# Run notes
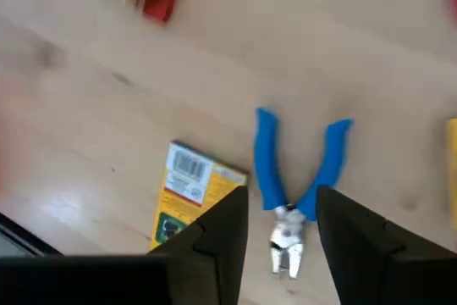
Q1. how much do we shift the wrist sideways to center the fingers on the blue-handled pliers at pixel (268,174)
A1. 4 millimeters to the left

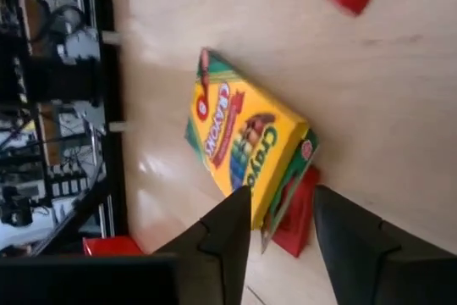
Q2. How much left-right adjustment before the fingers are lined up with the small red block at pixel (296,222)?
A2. 9 millimeters to the right

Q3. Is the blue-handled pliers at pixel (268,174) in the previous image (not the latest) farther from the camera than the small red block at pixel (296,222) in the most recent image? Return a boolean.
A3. True

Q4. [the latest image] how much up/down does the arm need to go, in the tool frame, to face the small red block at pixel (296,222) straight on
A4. 29 millimeters down

